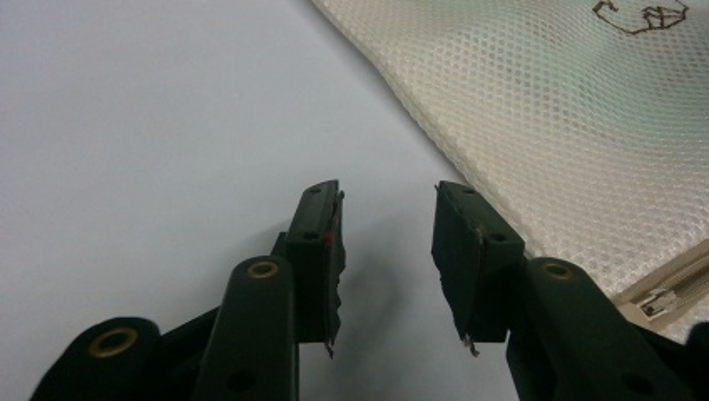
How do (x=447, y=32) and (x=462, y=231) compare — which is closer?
(x=462, y=231)

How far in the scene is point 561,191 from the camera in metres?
0.142

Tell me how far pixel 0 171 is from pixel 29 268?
0.046m

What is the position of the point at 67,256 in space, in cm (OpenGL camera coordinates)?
(-9.6, -1.9, -12.1)

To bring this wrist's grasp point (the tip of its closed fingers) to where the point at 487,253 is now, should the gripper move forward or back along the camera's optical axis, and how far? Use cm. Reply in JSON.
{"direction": "back", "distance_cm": 4.1}

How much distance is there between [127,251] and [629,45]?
0.818 ft

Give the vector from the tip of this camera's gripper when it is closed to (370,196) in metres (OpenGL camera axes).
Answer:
(-0.004, 0.009, -0.026)

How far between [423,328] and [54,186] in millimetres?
143

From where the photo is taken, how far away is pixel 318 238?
0.246 feet

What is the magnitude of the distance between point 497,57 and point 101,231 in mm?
182

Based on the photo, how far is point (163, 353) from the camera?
6.1 cm

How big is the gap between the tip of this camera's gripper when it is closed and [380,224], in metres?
0.020

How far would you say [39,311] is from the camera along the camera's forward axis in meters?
0.111

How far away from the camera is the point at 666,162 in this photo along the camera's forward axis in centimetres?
15.2

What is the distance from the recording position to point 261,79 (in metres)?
0.169

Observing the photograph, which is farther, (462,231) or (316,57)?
(316,57)

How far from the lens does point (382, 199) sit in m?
0.139

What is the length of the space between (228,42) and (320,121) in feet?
0.229

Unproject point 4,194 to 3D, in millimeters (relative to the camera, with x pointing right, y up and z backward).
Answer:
(-127, 2, -131)

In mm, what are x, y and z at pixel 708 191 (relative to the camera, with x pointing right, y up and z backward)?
(140, 4, -142)

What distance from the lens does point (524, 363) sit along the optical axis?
0.067 metres

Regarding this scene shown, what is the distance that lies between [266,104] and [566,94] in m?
0.137

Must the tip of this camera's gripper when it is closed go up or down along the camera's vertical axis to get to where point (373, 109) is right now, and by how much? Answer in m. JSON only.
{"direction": "up", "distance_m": 0.049}

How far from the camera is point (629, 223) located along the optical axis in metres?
0.135

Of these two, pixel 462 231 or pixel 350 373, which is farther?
pixel 350 373

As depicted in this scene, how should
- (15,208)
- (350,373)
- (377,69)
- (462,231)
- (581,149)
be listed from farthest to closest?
1. (377,69)
2. (581,149)
3. (15,208)
4. (350,373)
5. (462,231)

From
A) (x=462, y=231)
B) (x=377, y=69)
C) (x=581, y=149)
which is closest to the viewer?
(x=462, y=231)
